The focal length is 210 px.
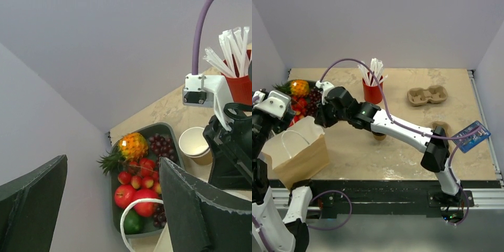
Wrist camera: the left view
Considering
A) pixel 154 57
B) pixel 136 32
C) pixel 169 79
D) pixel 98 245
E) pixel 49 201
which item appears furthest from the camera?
pixel 169 79

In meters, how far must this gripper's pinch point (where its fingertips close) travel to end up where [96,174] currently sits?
0.60

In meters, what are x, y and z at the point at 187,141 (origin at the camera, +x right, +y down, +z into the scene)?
(0.172, 0.044, 0.578)

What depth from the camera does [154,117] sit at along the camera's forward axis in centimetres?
83.9

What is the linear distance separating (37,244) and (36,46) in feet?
2.28

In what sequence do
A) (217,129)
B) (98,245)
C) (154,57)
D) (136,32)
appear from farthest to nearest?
(154,57)
(136,32)
(98,245)
(217,129)

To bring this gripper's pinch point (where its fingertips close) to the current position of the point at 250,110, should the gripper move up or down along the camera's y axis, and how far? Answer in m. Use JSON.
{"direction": "up", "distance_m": 0.045}

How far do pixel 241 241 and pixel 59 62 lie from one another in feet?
2.45

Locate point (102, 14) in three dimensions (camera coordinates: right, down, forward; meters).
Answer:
(-0.073, -0.347, 0.634)

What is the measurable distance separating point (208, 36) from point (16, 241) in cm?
83.7

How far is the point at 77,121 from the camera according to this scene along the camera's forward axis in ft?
2.63

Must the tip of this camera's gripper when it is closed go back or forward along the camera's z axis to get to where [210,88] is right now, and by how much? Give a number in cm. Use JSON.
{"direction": "forward", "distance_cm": 9.2}

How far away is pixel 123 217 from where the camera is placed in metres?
0.58

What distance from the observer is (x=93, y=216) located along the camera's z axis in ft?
1.92

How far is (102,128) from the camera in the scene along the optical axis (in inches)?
37.34

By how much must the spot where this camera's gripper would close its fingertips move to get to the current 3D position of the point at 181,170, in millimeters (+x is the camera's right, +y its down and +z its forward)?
(41, -1, -34)

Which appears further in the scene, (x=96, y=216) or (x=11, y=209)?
(x=96, y=216)

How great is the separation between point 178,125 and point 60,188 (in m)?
0.66

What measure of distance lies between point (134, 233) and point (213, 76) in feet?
1.59

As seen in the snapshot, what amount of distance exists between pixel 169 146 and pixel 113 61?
0.36 metres

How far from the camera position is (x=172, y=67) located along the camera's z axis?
0.80m

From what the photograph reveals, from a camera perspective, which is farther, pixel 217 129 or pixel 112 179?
pixel 112 179

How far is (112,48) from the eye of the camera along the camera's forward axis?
70.9cm

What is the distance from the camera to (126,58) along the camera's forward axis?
0.74 metres

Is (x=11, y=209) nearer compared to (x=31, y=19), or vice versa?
(x=11, y=209)

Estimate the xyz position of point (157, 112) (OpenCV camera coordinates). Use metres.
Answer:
(0.130, -0.055, 0.845)

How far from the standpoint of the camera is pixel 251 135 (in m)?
0.23
